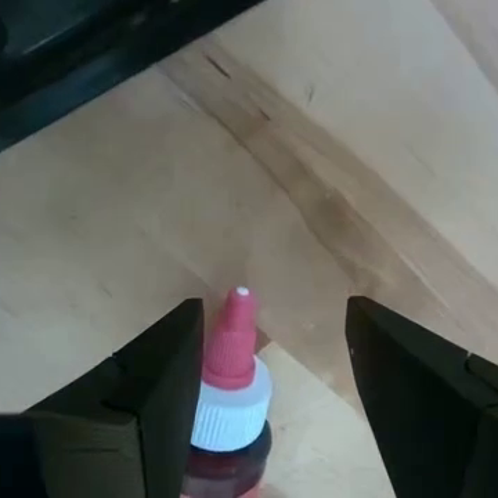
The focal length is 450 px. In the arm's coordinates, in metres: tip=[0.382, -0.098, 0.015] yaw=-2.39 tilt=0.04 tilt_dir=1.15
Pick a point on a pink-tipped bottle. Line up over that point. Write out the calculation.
Pink-tipped bottle: pixel (222, 401)
Spot straight below the gripper: (282, 281)
Offset right in the picture ≈ -0.016 m
Offset up in the picture ≈ -0.025 m
Picture right, in the arm's axes = (cos(yaw), sin(yaw)) = (cos(-2.39), sin(-2.39)) = (-0.731, -0.683)
Picture up, in the arm's axes = (-sin(yaw), cos(yaw)) = (0.683, -0.731)
Move = offset right × picture right + offset up × picture up = -0.016 × (-0.731, -0.683) + (-0.025) × (0.683, -0.731) = (-0.005, 0.029) m
New position = tip + move = (0.382, -0.098) + (-0.005, 0.029) = (0.377, -0.069) m
Length of the move = √((-0.005)² + 0.029²) = 0.029 m
Lined up before moving (within 0.02 m)? 0.029 ≥ 0.02, so no
